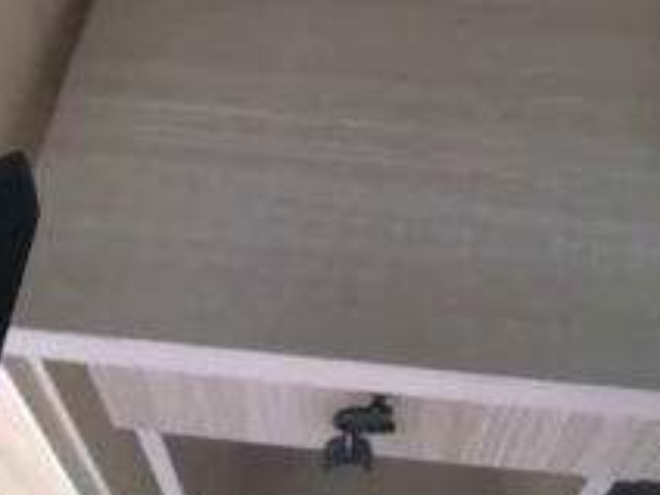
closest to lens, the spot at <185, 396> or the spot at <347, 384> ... The spot at <347, 384>.
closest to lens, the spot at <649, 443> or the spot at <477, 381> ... The spot at <477, 381>.
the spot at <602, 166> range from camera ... 49.0 cm.
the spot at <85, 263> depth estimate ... 45.7 cm.
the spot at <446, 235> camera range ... 46.7 cm.
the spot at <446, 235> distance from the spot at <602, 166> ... 8.6 cm.
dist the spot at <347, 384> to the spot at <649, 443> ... 16.8 cm.
